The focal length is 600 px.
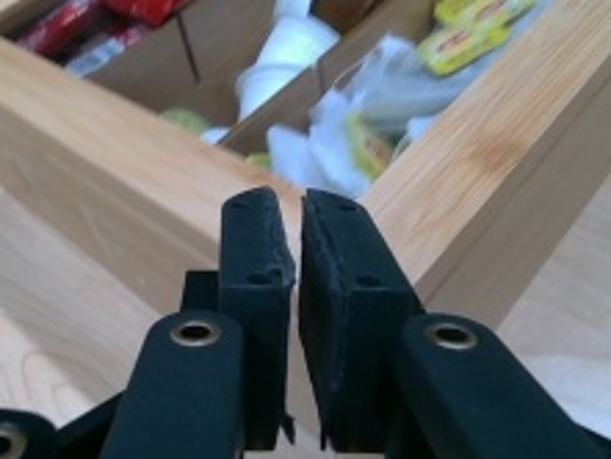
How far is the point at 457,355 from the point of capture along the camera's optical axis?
0.235 feet

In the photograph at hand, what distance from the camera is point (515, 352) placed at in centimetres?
20.9

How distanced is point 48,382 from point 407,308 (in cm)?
18.5

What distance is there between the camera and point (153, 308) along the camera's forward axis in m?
0.233

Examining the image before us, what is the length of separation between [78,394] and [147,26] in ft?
0.476

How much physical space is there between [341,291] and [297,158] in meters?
0.093

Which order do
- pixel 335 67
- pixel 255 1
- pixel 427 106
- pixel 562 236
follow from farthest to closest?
pixel 255 1
pixel 562 236
pixel 335 67
pixel 427 106

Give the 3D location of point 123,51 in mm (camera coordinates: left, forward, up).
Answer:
(69, 220, 68)

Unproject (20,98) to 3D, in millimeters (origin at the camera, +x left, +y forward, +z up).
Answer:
(93, 185, 43)

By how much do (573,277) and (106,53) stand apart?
191mm

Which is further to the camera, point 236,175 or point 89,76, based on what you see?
point 89,76

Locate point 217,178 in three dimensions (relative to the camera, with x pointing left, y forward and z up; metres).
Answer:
(0.023, 0.150, 0.013)

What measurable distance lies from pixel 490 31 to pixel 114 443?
0.677ft

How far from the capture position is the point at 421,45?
0.236 metres

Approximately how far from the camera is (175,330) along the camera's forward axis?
0.237ft

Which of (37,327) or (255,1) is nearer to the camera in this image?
(37,327)

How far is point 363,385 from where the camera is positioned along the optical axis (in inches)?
3.20

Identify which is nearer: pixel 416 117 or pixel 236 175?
pixel 236 175

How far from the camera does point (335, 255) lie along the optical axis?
86 millimetres

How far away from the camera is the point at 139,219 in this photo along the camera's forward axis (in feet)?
0.549

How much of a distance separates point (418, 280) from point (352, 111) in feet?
0.255

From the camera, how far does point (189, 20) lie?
0.238 metres

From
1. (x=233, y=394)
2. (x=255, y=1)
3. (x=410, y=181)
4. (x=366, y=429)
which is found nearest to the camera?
(x=233, y=394)
